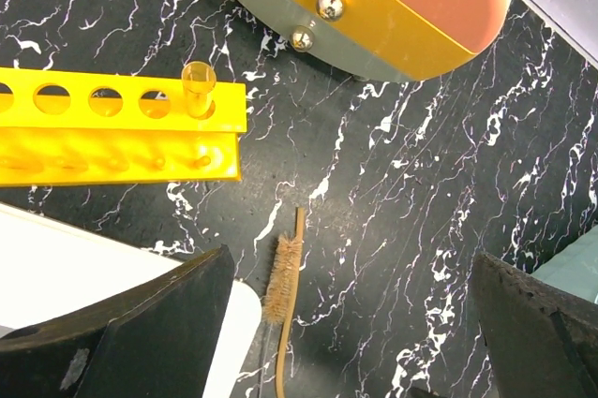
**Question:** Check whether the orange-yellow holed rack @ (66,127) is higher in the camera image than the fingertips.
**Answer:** Yes

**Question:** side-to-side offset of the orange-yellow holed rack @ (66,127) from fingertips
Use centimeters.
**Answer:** left by 20.0

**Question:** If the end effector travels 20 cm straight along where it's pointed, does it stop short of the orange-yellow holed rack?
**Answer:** No

